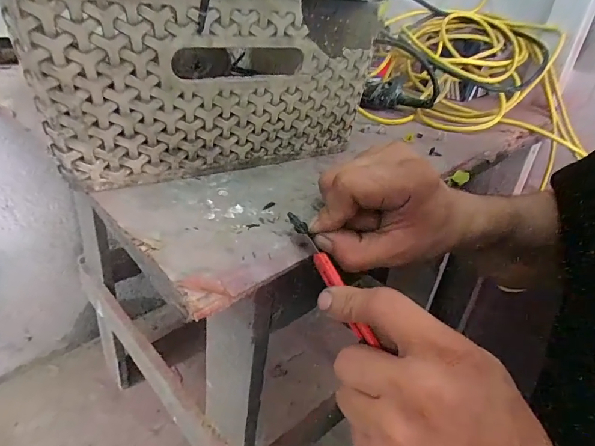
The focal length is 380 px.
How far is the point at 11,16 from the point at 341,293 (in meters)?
0.238

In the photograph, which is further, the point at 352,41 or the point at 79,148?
the point at 352,41

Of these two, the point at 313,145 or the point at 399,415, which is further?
the point at 313,145

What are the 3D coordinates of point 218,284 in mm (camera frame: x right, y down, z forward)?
(-44, 34, 210)

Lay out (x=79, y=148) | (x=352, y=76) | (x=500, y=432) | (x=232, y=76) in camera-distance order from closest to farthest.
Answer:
(x=500, y=432) → (x=79, y=148) → (x=232, y=76) → (x=352, y=76)

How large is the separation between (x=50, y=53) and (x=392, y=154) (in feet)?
0.691

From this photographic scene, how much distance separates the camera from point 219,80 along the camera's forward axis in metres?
0.276

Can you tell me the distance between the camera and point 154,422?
81.8 cm

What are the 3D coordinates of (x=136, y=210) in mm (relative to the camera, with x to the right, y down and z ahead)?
(-111, -9, 260)

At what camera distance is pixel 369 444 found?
195mm

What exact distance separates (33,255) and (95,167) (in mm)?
667

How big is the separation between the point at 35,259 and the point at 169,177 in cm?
67.4

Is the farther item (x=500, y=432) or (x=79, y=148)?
(x=79, y=148)

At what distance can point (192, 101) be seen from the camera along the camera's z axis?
27.4 centimetres

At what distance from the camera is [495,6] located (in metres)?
0.710

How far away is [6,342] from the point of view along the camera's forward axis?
82.5cm

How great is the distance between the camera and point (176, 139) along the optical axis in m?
0.284

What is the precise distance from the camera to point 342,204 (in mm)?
222

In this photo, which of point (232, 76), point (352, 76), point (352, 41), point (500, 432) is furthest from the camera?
point (352, 41)

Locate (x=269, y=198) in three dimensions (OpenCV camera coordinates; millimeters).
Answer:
(-22, -19, 291)

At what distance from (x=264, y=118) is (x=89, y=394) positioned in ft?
2.805

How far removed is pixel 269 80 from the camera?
0.297m

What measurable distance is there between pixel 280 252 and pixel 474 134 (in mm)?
361
